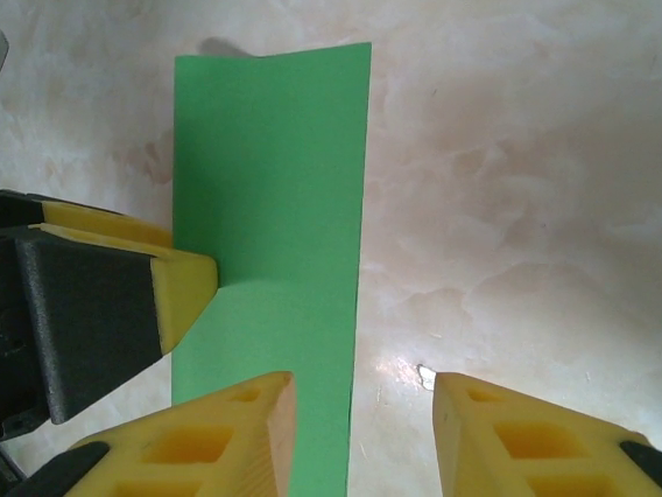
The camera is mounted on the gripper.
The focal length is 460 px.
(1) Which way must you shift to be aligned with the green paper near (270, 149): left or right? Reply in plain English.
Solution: In the photo, the green paper near (270, 149) is found to the left of the gripper.
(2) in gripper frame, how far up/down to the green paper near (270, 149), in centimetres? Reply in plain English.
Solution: The up/down offset of the green paper near (270, 149) from the tool axis, in the gripper frame, is 2.0 cm up.
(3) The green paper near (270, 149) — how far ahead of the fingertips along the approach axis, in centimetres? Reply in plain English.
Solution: The along-axis distance from the fingertips to the green paper near (270, 149) works out to 10.3 cm.
